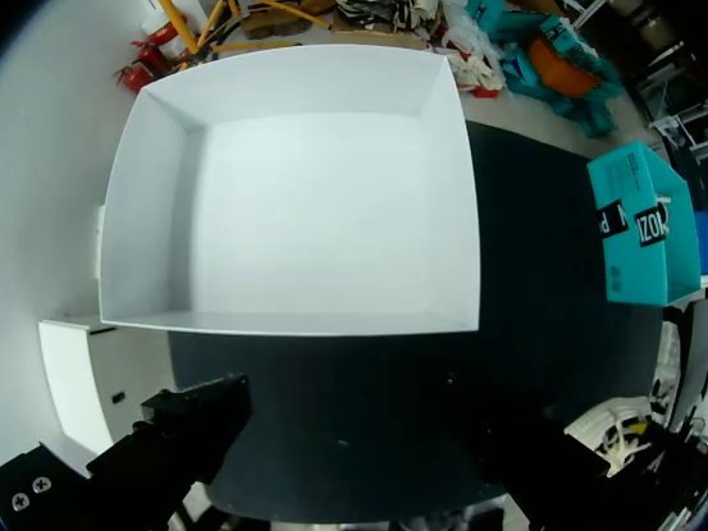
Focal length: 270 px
Q: Pixel <380, 310> is how far from the camera, in cm?
A: 34.4
Q: What is the depth separation between pixel <365, 64> and pixel <251, 241>, the farther of the two, in cm?
A: 9.3
Q: Quick check: how far is pixel <505, 159> from pixel <469, 214>, in cm?
A: 24.1
Q: Check whether the distance from the camera to pixel <469, 214> exceeds 50 cm. Yes or no?
A: No
Q: Report the depth value at pixel <505, 159>. Use cm.
A: 36.7
Q: Let me know the depth of pixel <200, 117>. Use cm.
A: 32.0
Q: Could you estimate how far pixel <522, 168> is from the camera, in cm?
A: 36.8
